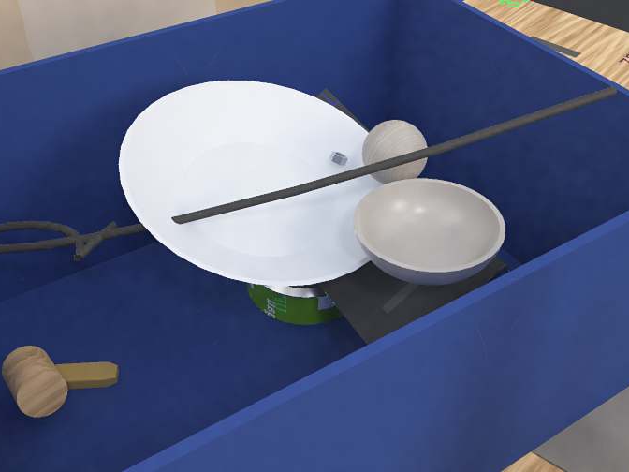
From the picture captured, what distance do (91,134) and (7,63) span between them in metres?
0.341

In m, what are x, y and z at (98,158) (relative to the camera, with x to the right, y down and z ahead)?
(-0.147, -0.052, 0.539)

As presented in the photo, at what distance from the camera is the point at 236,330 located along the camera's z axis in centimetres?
54.1

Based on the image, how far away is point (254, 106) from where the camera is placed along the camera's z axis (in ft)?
1.699

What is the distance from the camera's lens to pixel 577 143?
20.02 inches

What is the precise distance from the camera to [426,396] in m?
0.352

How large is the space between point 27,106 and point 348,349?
0.257 meters

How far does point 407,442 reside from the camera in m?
0.367

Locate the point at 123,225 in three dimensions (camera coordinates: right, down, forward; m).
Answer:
(-0.141, -0.008, 0.583)

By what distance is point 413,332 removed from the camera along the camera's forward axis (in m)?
0.315

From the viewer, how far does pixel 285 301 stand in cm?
52.8

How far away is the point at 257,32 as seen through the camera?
1.823ft

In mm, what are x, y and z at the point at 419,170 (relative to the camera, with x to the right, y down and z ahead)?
(63, -39, 468)

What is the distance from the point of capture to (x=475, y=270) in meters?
0.406

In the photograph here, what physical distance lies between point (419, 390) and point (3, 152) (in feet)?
1.012
